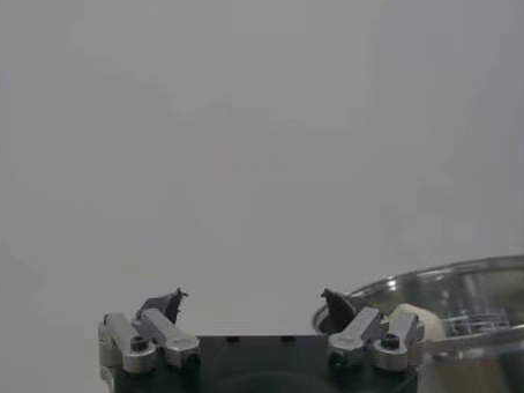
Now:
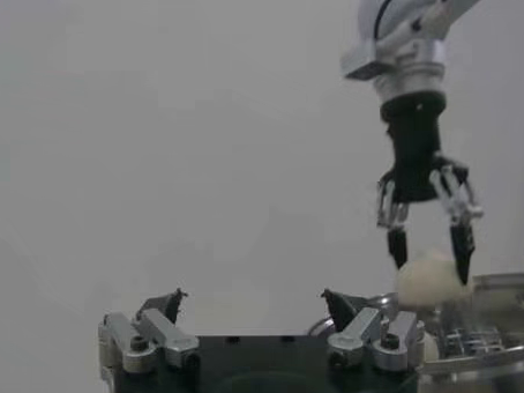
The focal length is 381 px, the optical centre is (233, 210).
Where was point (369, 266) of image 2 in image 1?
[376, 251]
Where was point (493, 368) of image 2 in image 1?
[499, 345]
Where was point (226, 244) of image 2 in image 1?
[233, 231]
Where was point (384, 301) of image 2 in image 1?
[392, 283]
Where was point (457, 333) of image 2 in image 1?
[464, 315]
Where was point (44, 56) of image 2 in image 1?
[49, 46]
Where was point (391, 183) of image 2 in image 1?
moved
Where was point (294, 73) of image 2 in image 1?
[299, 59]
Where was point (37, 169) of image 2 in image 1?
[45, 159]
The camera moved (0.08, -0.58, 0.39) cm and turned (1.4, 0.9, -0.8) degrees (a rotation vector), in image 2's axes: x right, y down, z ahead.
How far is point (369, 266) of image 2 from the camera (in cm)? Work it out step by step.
Same point in image 1: (376, 251)
Lens distortion: small
Corrected for the turn = (376, 251) rotated by (-1.4, -0.9, 0.8) degrees = (369, 262)
Shift in y = 262 - 266 = -4 px, too small to triangulate
Depth by eye ~ 71.8 cm
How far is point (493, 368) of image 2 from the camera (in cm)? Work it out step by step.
Same point in image 1: (499, 345)
Lens distortion: small
Corrected for the turn = (499, 345) rotated by (-1.4, -0.9, 0.8) degrees = (491, 358)
Shift in y = 358 - 368 = -10 px
Pixels from centre = 358 - 210 = 148 px
Depth = (focal length * move down - pixels from centre * move ahead) / shift = (381 * (-0.58) - 148 * 0.39) / (-10) = (-220.98 - 57.72) / (-10) = -278.7 / (-10) = 27.9 cm
